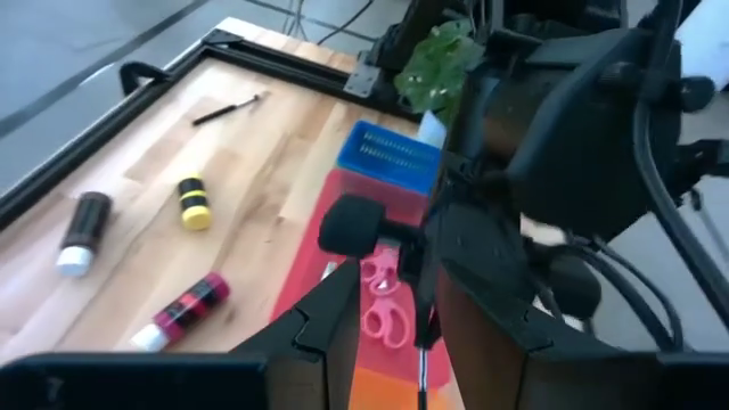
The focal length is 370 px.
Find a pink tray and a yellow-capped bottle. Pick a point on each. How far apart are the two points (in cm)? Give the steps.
Pink tray: at (391, 362), depth ~ 41.7 cm
Yellow-capped bottle: at (190, 188), depth ~ 47.4 cm
Difference across the image ~ 32.4 cm
Depth difference = 47.4 - 41.7 = 5.7 cm
Total distance = sqrt(difference across the image**2 + depth difference**2) = sqrt(32.4**2 + 5.7**2) = 32.9 cm
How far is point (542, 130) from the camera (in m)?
0.136
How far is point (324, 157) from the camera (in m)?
0.617
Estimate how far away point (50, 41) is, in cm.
202.5
